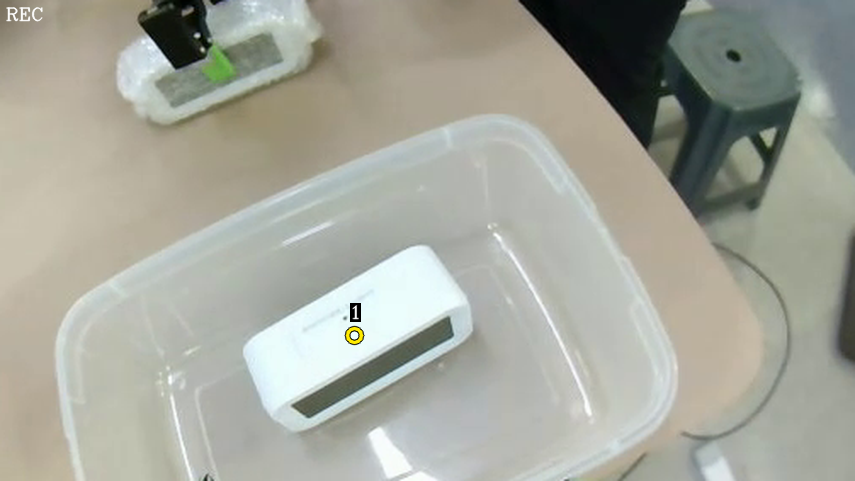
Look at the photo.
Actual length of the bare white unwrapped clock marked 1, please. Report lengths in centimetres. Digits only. 13.2
